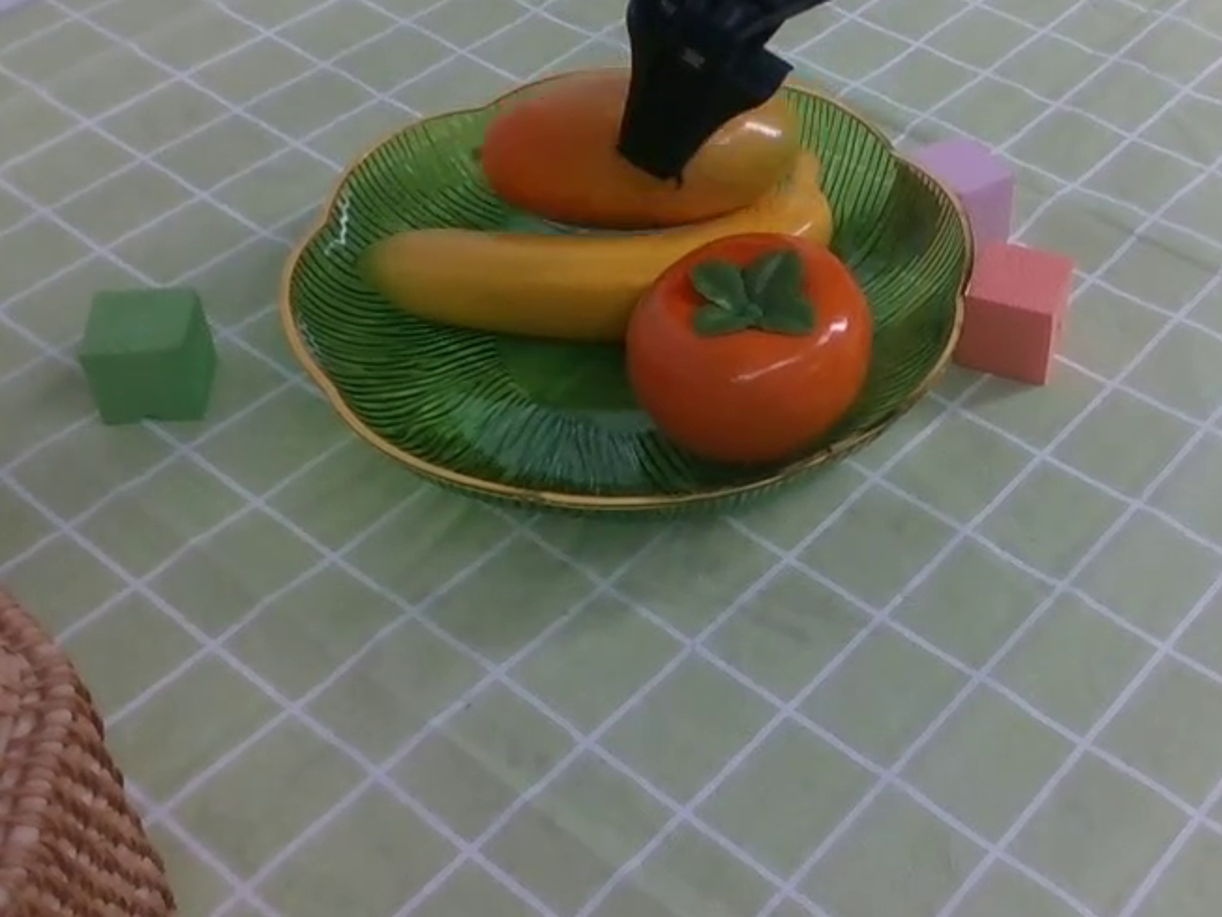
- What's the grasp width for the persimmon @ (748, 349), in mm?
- 88 mm or so.
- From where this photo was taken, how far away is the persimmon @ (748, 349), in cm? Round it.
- Maybe 59 cm.
